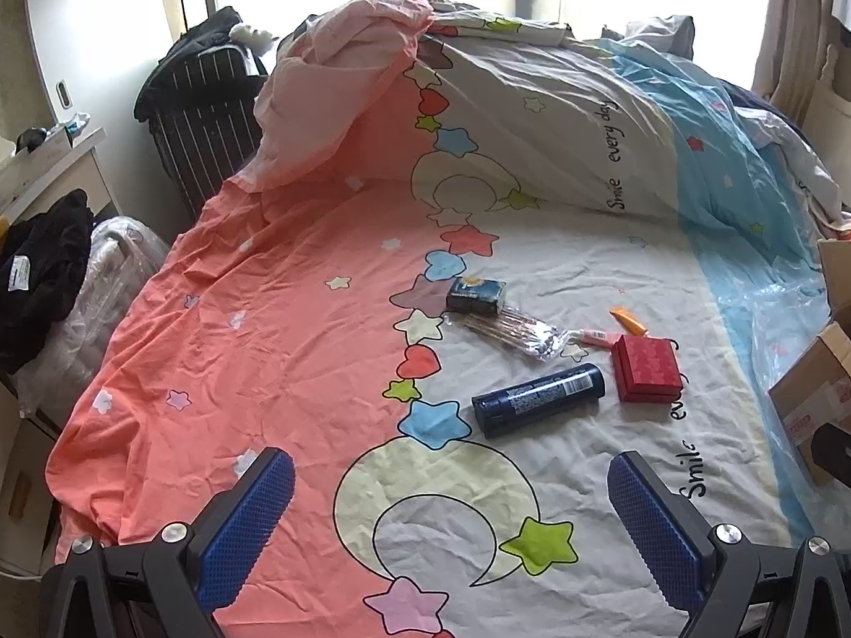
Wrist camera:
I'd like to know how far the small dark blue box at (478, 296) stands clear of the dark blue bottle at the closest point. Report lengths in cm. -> 11
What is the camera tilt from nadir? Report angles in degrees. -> 41
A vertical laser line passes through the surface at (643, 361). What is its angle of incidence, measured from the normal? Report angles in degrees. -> 1
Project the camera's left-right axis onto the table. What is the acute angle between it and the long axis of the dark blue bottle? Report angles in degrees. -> 16
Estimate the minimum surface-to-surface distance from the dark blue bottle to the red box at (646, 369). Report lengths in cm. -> 2
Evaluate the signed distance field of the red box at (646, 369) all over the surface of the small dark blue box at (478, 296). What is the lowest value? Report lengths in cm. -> 14
